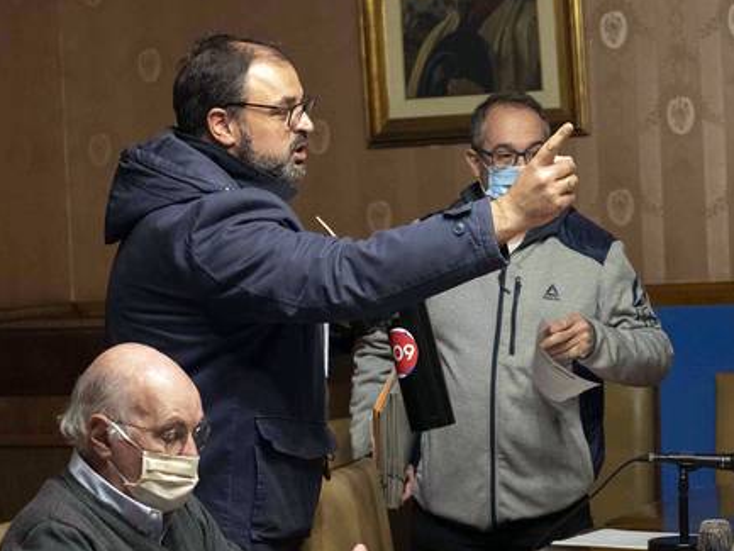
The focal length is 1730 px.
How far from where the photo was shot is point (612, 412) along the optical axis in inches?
183

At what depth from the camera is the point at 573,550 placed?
10.6 feet

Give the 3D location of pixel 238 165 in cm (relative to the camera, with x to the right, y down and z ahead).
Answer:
(-22, -19, 290)

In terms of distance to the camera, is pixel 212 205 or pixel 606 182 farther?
pixel 606 182

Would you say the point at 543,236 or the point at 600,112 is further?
the point at 600,112

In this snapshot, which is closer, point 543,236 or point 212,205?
point 212,205

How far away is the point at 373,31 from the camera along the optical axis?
18.6ft

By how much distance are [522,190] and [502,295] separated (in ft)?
3.89

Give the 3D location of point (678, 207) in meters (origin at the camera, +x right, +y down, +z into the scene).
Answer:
(0.96, -0.21, 5.32)

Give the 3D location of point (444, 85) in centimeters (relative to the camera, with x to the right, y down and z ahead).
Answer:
(25, -61, 558)

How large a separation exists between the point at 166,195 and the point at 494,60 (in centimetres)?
283

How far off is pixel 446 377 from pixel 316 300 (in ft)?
3.61

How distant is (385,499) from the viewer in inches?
140

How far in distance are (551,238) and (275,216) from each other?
3.87 feet

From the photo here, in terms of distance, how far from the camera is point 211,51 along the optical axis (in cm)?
295

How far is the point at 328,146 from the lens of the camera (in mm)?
5771

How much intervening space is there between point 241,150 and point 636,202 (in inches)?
105

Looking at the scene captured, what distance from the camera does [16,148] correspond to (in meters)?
6.08

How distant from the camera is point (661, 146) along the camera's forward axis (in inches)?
210

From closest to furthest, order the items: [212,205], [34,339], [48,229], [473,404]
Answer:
[212,205]
[473,404]
[34,339]
[48,229]

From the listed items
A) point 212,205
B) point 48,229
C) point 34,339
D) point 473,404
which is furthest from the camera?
point 48,229

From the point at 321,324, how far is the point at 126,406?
0.50 metres

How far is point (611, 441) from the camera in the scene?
463 cm
